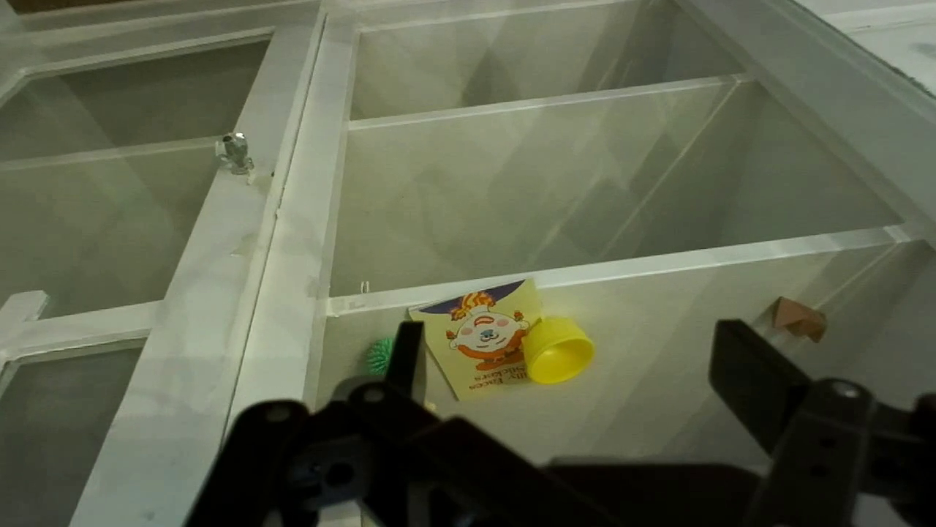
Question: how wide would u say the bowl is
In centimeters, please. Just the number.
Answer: 5.9

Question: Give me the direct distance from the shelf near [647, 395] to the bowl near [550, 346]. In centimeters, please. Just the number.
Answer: 20.1

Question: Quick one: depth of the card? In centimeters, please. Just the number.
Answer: 45.7

